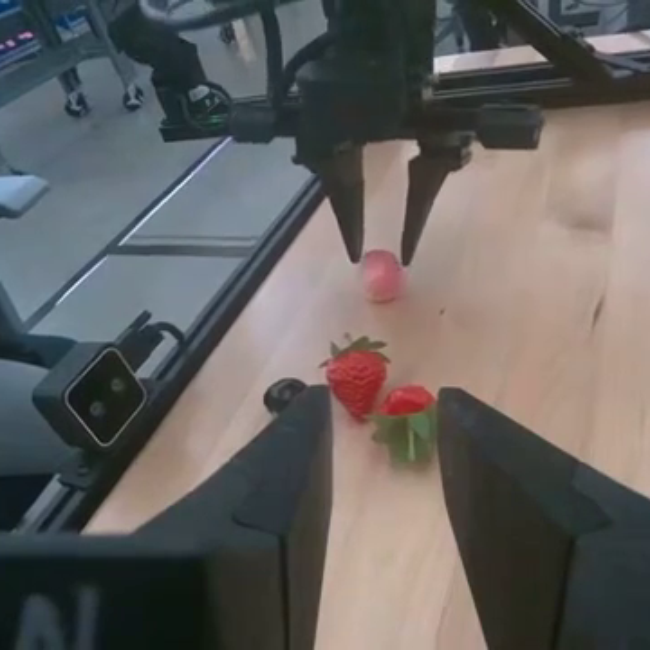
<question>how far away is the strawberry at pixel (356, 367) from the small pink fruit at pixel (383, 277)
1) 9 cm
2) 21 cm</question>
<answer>1)</answer>
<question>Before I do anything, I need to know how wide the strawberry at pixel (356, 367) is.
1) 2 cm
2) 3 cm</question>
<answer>2)</answer>
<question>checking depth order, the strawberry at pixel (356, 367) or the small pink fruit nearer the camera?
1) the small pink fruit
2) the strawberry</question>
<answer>2)</answer>
